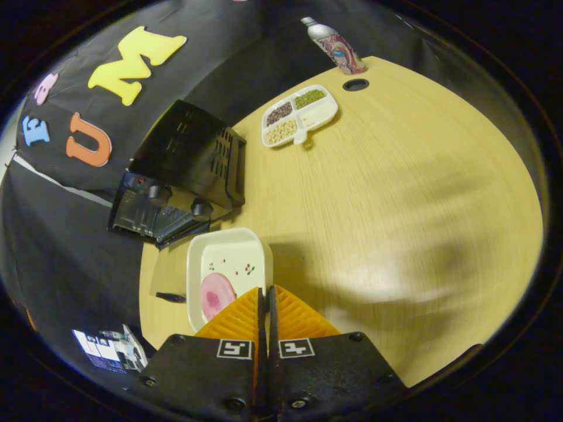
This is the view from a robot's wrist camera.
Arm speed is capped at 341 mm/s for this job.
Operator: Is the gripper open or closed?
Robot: Closed, or nearly so
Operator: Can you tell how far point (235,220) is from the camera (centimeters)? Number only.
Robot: 30.7
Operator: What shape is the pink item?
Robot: It is roughly round and flat.
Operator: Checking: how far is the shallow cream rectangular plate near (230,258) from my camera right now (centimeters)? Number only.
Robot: 19.6
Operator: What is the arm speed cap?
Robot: 341 mm/s
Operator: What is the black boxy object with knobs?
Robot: It is a toaster oven.
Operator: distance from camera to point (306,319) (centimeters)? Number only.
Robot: 9.3
